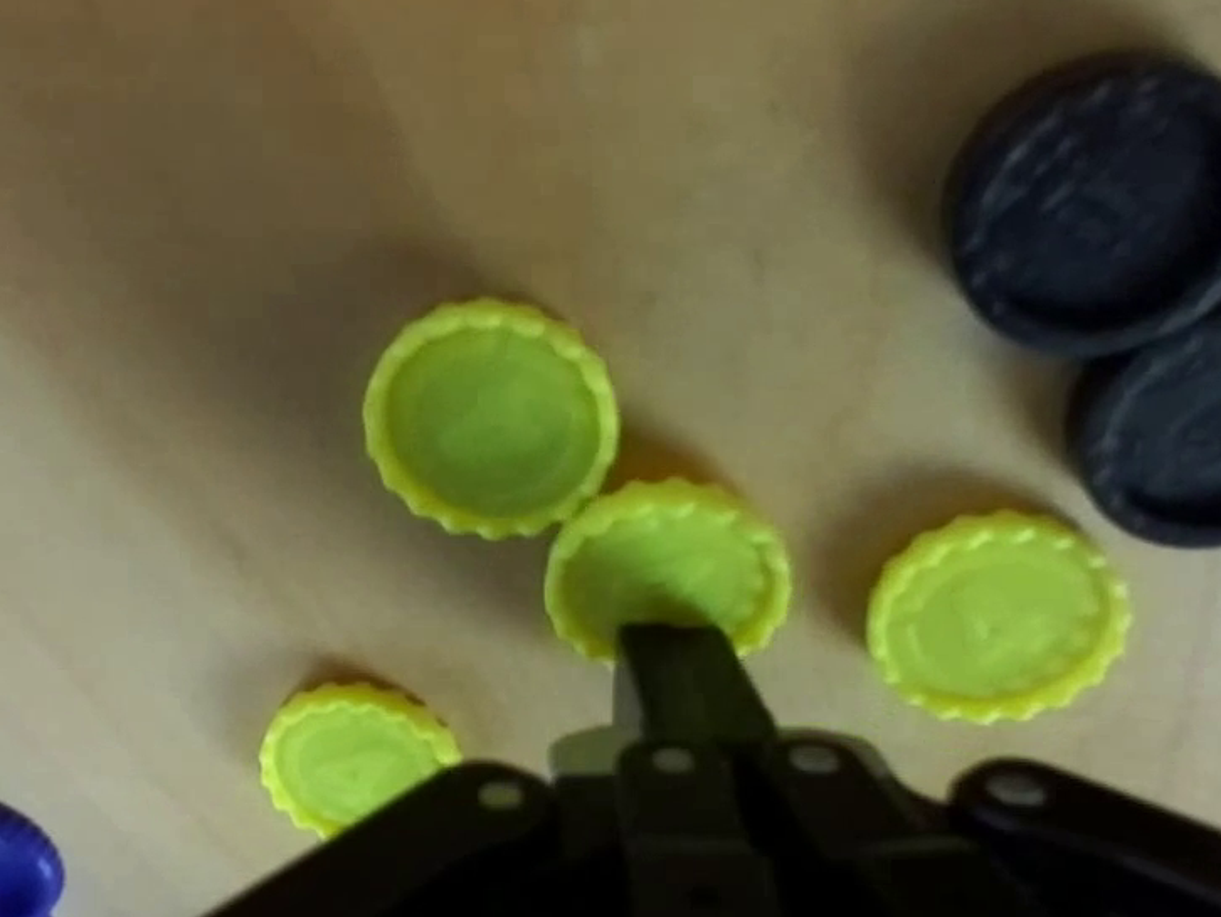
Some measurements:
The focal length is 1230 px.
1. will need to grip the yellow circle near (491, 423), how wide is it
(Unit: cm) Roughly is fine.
About 3 cm
